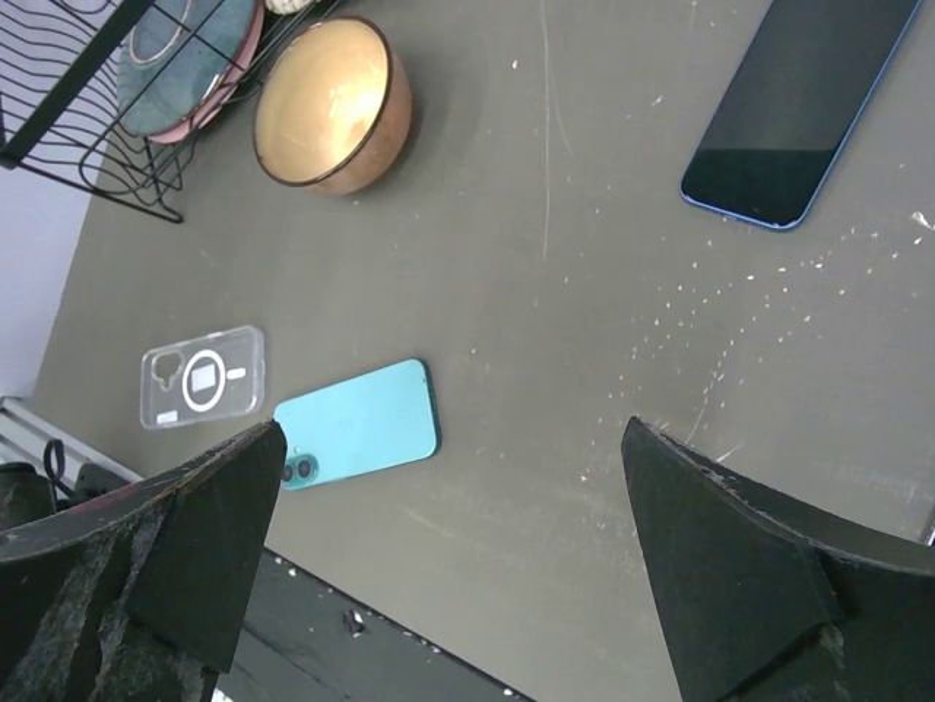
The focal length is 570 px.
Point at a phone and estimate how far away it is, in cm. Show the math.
Location: (815, 59)
Endpoints: (741, 66), (852, 127)
Size in pixels = √((852 − 741)² + (127 − 66)²) = 127 px
Real size ≈ 7.2 cm
Distance from the camera = focal length × real size ÷ size in pixels = 570 × 7.2 ÷ 127 = 32.3 cm
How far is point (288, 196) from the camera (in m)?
0.50
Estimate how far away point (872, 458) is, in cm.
27.7
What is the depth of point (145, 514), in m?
0.09
